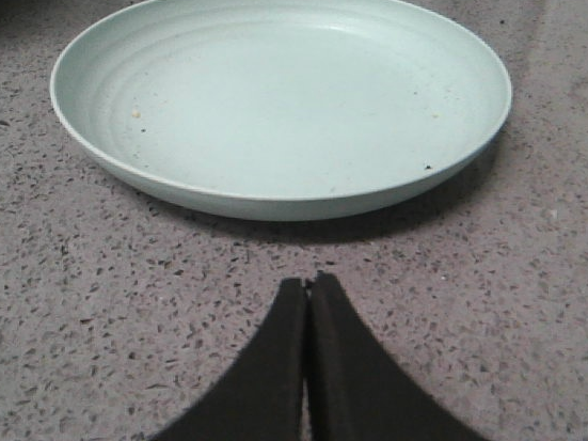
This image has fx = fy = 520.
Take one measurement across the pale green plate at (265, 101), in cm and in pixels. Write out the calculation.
Physical size ≈ 18.2 cm
Opposite edges: (52, 101), (510, 101)
Size in pixels = 510 - 52 = 458 px
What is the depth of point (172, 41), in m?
0.291
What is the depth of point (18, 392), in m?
0.140
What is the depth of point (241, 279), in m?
0.173
